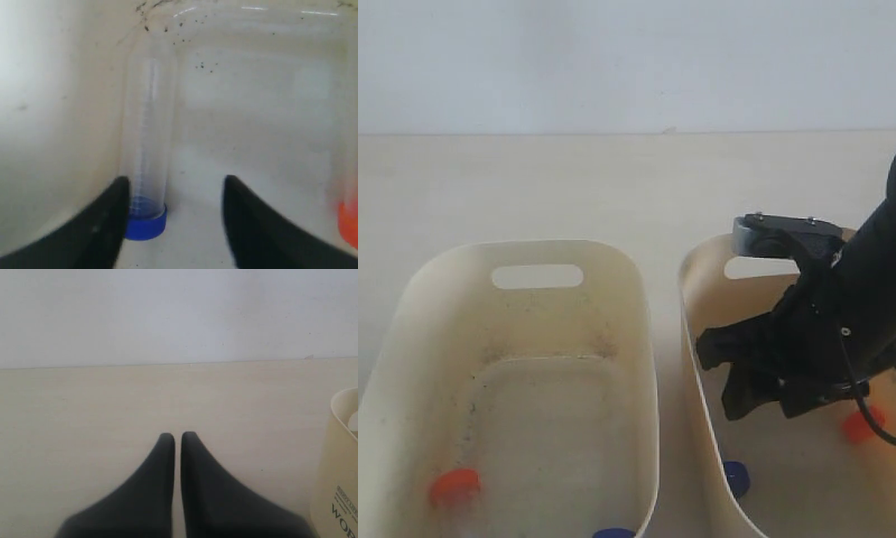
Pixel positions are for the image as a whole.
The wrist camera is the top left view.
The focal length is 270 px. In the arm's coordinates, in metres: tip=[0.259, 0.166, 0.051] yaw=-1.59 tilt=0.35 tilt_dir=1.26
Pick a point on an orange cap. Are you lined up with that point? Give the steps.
Orange cap: at (349, 224)
Where the gripper would land: (203, 157)
Offset right in the picture: about 0.078 m
Offset up in the picture: about -0.022 m
Picture right, in the arm's axes = (cos(yaw), sin(yaw)) = (cos(-1.59), sin(-1.59)) = (-0.019, -1.000)
Picture up, in the arm's axes = (-sin(yaw), cos(yaw)) = (1.000, -0.019)
Move = offset right * picture right + offset up * picture up = 0.078 * (-0.019, -1.000) + (-0.022) * (1.000, -0.019) = (-0.023, -0.078) m
Target = tip + move = (0.259, 0.166) + (-0.023, -0.078) = (0.236, 0.088) m
Distance to move = sqrt((-0.023)^2 + (-0.078)^2) = 0.081 m
Lined up (within 0.02 m)? 0.081 >= 0.02, so no
